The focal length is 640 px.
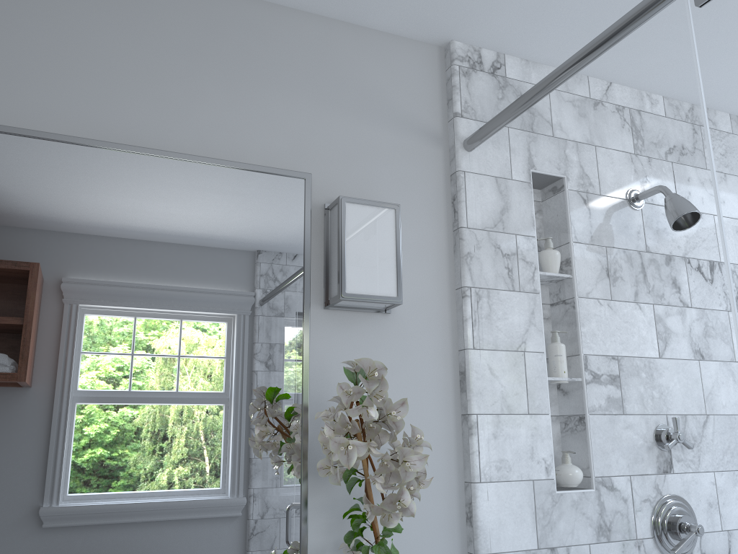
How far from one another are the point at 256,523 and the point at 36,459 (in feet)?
1.47

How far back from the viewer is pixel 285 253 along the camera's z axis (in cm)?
150

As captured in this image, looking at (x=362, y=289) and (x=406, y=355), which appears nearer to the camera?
(x=362, y=289)

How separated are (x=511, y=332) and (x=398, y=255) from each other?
11.7ft

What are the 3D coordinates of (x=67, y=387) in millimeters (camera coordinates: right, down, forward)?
(-589, 216, 1249)

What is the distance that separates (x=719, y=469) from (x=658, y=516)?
1.59ft

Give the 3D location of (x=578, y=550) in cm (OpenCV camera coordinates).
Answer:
(123, 161, 377)

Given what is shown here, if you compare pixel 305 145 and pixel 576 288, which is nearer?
pixel 305 145

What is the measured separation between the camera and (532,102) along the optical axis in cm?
151

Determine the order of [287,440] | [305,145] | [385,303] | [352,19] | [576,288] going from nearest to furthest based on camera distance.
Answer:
[287,440] → [385,303] → [305,145] → [352,19] → [576,288]

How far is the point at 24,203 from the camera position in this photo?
4.25 ft

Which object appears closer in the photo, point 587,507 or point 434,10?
point 434,10

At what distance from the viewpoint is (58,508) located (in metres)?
1.20

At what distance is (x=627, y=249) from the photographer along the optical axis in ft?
15.9

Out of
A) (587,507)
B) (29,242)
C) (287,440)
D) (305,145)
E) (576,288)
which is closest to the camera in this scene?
(29,242)

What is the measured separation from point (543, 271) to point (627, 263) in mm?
621

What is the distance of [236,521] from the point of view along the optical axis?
1.32 metres

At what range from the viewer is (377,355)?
5.11ft

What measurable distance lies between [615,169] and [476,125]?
3802mm

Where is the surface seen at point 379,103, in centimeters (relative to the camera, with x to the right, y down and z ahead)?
(3, -47, 173)

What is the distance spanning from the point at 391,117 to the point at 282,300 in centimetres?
61

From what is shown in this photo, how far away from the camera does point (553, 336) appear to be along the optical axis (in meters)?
4.77

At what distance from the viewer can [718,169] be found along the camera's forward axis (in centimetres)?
492
